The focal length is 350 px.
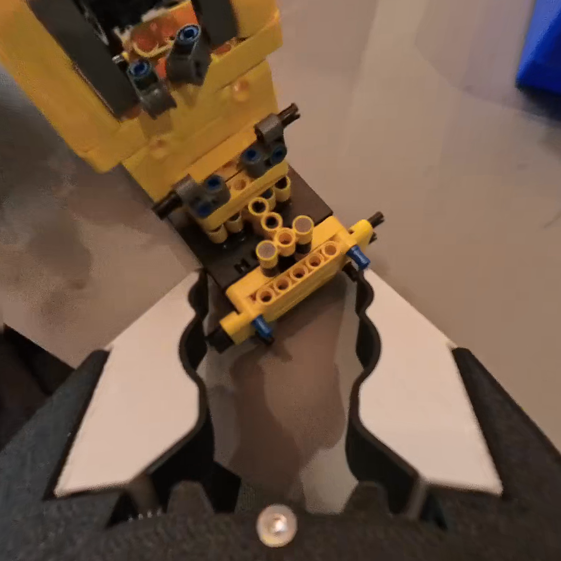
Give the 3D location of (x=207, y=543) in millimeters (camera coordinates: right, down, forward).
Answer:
(-11, 38, 47)

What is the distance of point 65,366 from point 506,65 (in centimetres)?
35.2

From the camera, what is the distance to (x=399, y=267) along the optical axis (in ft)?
0.561

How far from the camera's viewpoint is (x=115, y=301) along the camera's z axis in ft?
0.543

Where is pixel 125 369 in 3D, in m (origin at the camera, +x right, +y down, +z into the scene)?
(-0.038, 0.022, 0.085)

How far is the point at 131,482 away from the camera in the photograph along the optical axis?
0.059 metres

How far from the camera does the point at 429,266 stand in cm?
17.1

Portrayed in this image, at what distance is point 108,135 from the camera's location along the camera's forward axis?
0.100m

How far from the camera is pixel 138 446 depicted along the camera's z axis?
0.065 m

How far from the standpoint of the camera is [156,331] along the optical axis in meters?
0.098

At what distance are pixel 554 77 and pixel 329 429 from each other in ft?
0.707

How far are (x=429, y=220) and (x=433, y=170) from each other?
0.097 feet

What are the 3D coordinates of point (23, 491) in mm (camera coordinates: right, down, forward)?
(-44, 37, 58)

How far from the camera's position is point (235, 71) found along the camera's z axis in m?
0.109

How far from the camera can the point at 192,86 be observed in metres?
0.103

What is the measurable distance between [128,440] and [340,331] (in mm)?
111
